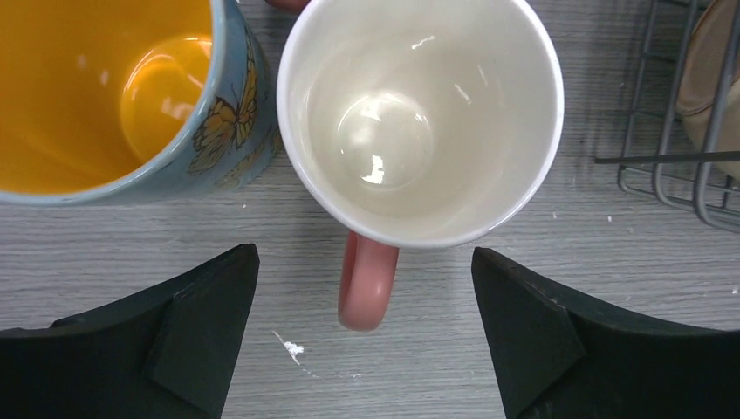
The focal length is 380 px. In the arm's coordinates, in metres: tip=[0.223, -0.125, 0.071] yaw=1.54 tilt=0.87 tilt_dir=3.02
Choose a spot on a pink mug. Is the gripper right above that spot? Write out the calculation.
Pink mug: pixel (419, 122)
Where the gripper would land: (361, 256)
Gap right in the image ≈ 0.035 m
Gap up in the image ≈ 0.065 m
Image right, in the arm's axes = (cos(yaw), sin(yaw)) = (cos(1.54), sin(1.54)) = (0.031, 1.000)
Image up, in the arm's axes = (-sin(yaw), cos(yaw)) = (-1.000, 0.031)
Move = gap right × image right + gap up × image up = 0.035 × (0.031, 1.000) + 0.065 × (-1.000, 0.031) = (-0.064, 0.037) m
Goal = tip + move = (0.223, -0.125) + (-0.064, 0.037) = (0.159, -0.088) m
Length of the move = √((-0.064)² + 0.037²) = 0.074 m
Lined up (within 0.02 m)? 0.074 ≥ 0.02, so no
